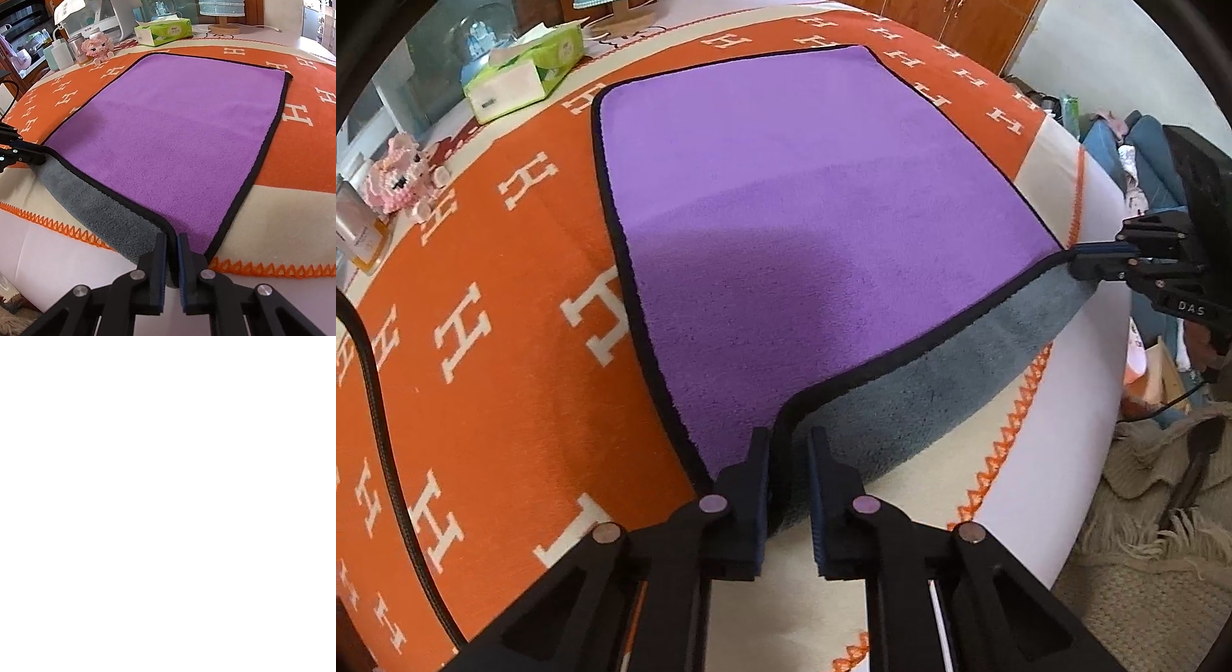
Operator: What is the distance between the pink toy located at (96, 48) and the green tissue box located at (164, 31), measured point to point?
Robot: Somewhere around 7.5 inches.
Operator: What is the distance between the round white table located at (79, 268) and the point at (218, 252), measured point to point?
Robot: Somewhere around 5.0 inches.
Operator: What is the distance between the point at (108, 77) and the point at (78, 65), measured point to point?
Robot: Somewhere around 11.2 inches.
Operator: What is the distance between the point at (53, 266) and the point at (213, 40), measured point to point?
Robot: Somewhere around 22.2 inches.
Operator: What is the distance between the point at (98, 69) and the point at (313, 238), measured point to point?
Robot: Somewhere around 21.3 inches.
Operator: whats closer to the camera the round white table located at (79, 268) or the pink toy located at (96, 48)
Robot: It looks like the round white table is nearer.
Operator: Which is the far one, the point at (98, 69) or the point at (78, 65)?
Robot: the point at (78, 65)
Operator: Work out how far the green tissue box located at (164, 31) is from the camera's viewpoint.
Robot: I'd say 15.6 inches.
